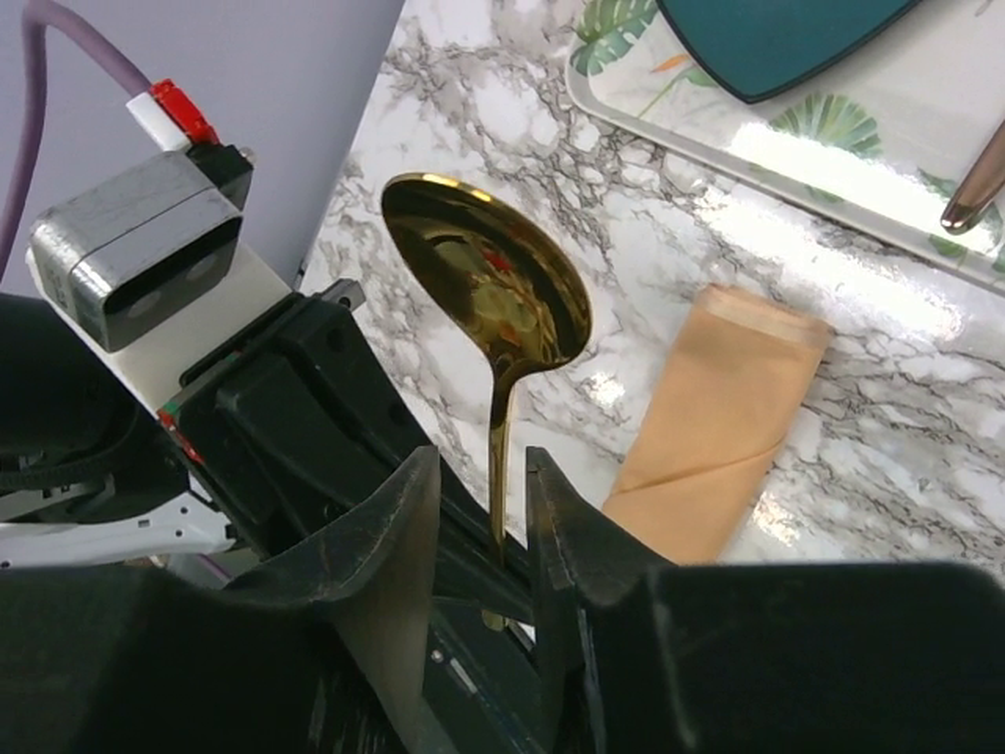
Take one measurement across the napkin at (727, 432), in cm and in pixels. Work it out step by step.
Physical size ≈ 8.2 cm
Opposite edges: (652, 398), (775, 454)
Apparent size = √((775 - 652)² + (454 - 398)²) = 135 px
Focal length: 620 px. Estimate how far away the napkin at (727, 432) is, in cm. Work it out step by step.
Depth = focal length · physical size / apparent size = 620 · 8.2 / 135 = 37.7 cm
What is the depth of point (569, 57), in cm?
47.1
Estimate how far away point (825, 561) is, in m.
0.361
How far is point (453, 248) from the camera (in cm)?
10.6
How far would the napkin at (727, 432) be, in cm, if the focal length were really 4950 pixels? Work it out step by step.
Depth = focal length · physical size / apparent size = 4950 · 8.2 / 135 = 300.7 cm
